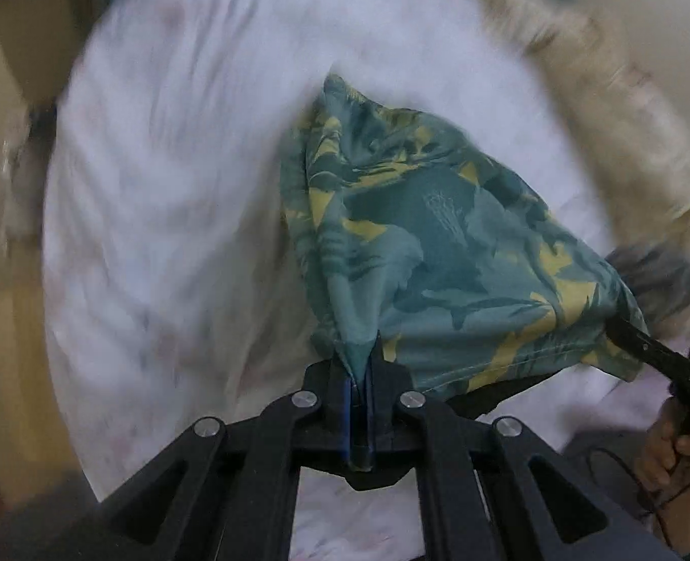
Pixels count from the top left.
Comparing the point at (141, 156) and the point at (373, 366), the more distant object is the point at (141, 156).
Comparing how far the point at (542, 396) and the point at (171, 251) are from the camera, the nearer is the point at (171, 251).
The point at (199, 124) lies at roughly 24.8 centimeters from the camera.
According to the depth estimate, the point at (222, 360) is 22.8 centimeters from the camera.
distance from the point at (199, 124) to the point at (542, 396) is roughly 56.0 centimeters
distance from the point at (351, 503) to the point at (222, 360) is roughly 18.0 centimeters
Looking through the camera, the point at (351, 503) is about 24.0 centimeters away.
